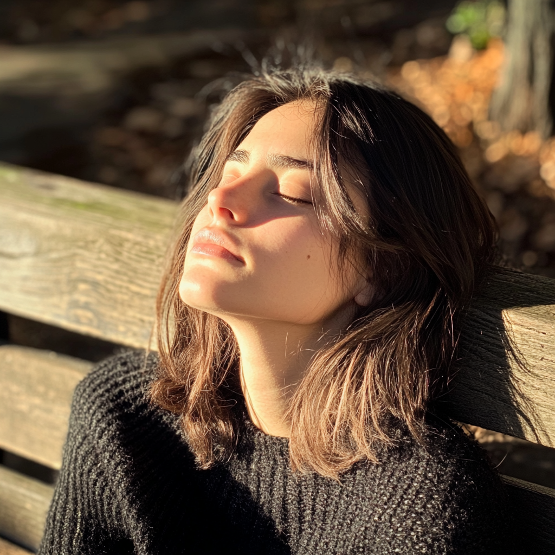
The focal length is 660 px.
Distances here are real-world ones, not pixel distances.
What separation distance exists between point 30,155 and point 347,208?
4.49m

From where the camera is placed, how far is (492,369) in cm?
131

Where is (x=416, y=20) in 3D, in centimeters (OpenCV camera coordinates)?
(169, -312, 802)

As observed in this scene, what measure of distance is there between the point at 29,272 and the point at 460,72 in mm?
4454

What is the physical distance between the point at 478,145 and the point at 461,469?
3629mm

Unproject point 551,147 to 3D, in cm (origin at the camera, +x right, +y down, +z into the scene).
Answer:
(174, -82, 418)

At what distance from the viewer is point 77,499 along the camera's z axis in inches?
61.9

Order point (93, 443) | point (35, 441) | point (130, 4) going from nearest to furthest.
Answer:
point (93, 443) < point (35, 441) < point (130, 4)

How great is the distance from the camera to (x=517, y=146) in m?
4.34

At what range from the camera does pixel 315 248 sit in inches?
51.8

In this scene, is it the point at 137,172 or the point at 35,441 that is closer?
the point at 35,441

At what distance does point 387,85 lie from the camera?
65.9 inches

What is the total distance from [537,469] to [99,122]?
16.0 ft

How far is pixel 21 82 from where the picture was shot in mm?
6582

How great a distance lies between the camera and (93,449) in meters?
1.56

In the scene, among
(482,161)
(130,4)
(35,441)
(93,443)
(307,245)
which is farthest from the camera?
(130,4)

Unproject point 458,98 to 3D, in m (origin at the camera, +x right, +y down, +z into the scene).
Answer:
(1.38, -1.36, 5.00)

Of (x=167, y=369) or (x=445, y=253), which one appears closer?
(x=445, y=253)

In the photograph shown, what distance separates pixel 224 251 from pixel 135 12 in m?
8.89

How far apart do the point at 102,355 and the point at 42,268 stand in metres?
1.85

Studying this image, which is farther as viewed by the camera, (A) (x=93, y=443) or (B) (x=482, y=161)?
(B) (x=482, y=161)

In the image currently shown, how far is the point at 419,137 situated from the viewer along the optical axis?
1.39m

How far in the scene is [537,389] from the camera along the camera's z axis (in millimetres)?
1265
